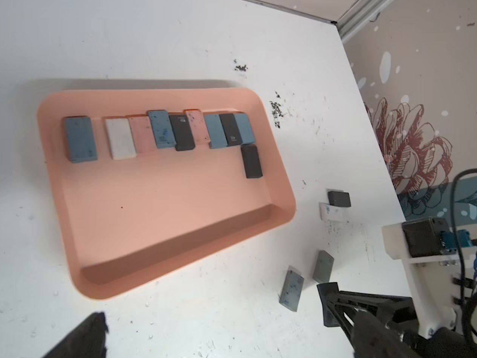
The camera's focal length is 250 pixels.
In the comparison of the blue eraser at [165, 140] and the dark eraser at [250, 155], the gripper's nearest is the blue eraser.
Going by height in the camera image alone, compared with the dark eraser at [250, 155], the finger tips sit lower.
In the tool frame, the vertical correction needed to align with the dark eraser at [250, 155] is 5.0 cm down.
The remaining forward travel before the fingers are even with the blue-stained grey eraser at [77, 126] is 20.0 cm.
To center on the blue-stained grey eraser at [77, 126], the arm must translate left.
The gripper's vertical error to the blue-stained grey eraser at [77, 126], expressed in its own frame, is 1.5 cm up.
